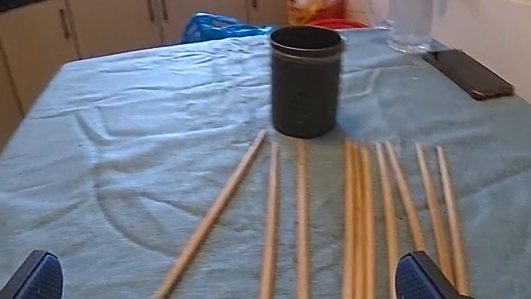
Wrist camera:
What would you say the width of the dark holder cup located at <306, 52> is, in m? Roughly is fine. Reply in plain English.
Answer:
The width across the dark holder cup located at <306, 52> works out to 0.07m.
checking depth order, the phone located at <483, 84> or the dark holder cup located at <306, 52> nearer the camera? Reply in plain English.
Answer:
Between the phone located at <483, 84> and the dark holder cup located at <306, 52>, the one more in the foreground is the dark holder cup.
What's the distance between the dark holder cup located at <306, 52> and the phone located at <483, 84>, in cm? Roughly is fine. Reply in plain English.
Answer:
distance from the dark holder cup located at <306, 52> to the phone located at <483, 84> is roughly 30cm
